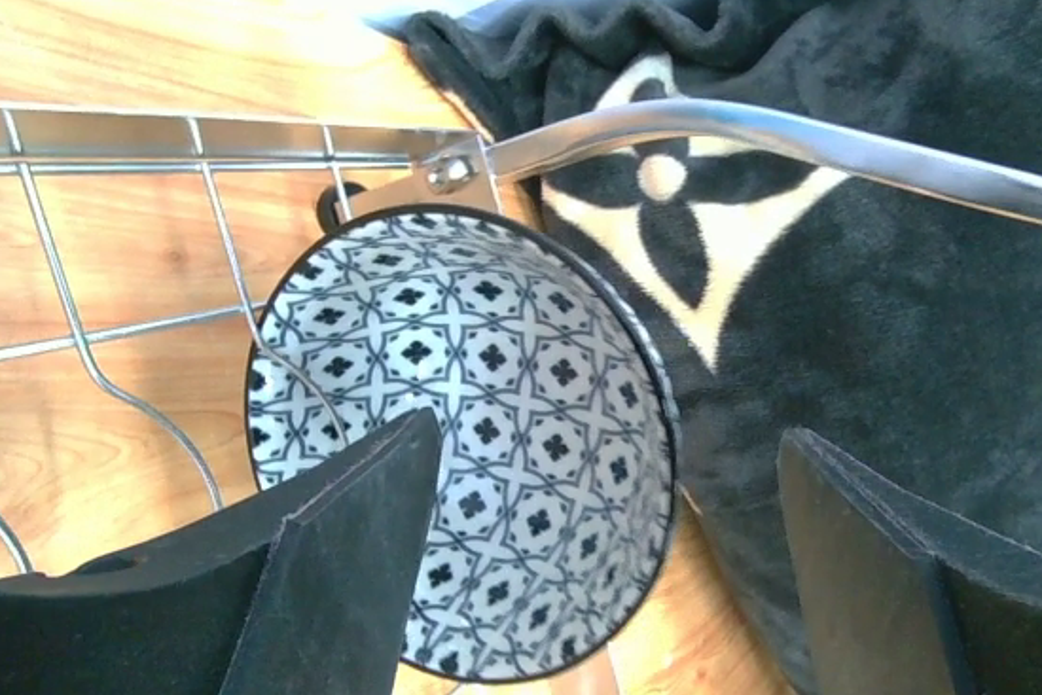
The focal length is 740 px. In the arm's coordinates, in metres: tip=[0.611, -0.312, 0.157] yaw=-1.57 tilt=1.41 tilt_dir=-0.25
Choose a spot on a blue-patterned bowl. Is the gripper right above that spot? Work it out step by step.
Blue-patterned bowl: at (451, 309)
Going straight down, the gripper lands at: (234, 497)
Error right in the picture ≈ -0.004 m
Error up in the picture ≈ 0.038 m
Picture right, in the arm's axes = (cos(yaw), sin(yaw)) = (cos(-1.57), sin(-1.57)) = (0.001, -1.000)
Picture up, in the arm's axes = (-sin(yaw), cos(yaw)) = (1.000, 0.001)
Move = error right · picture right + error up · picture up = -0.004 · (0.001, -1.000) + 0.038 · (1.000, 0.001) = (0.038, 0.004) m
Goal = tip + move = (0.611, -0.312) + (0.038, 0.004) = (0.649, -0.308) m
Distance to move = √(0.038² + 0.004²) = 0.038 m
Lined up (within 0.02 m)? 0.038 ≥ 0.02, so no
